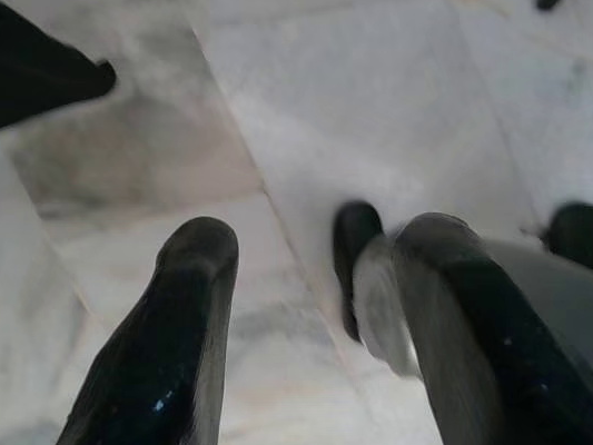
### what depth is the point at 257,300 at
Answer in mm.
~613 mm

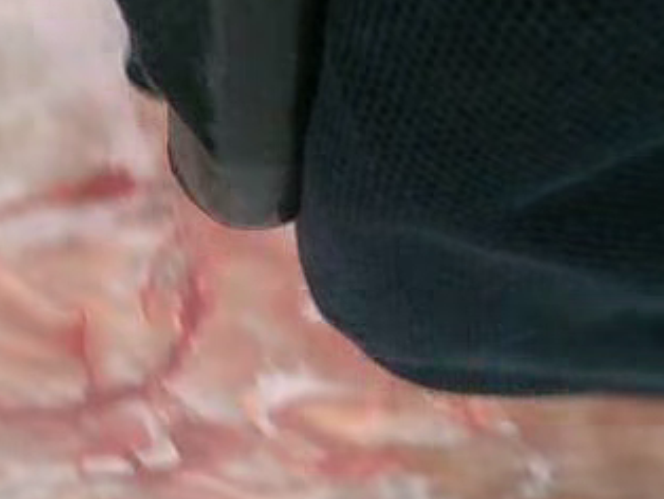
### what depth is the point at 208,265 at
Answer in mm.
~266 mm

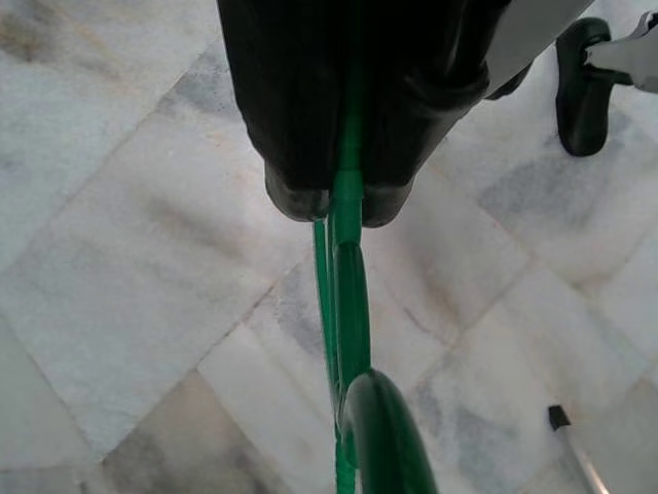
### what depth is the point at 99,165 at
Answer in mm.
~650 mm

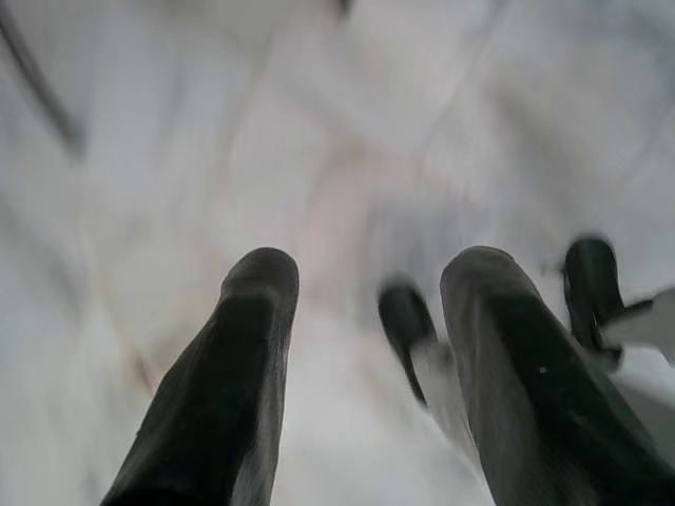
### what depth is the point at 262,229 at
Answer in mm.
~633 mm

